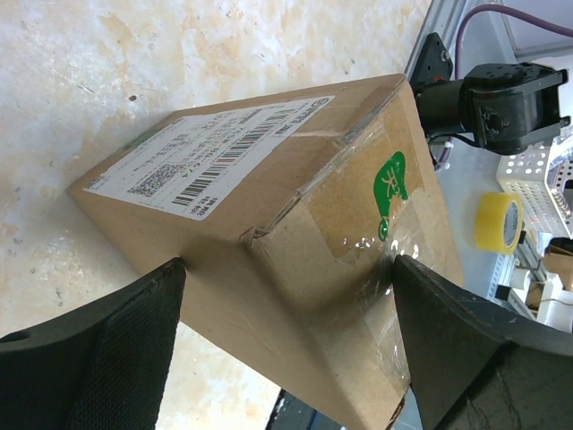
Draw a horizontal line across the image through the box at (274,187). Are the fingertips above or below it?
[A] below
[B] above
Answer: [A] below
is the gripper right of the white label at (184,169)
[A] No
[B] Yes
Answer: [B] Yes
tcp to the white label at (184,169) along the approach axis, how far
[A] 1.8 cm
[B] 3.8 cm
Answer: [B] 3.8 cm
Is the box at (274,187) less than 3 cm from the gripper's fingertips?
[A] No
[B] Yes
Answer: [A] No
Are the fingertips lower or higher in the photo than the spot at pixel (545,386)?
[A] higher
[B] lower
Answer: [A] higher
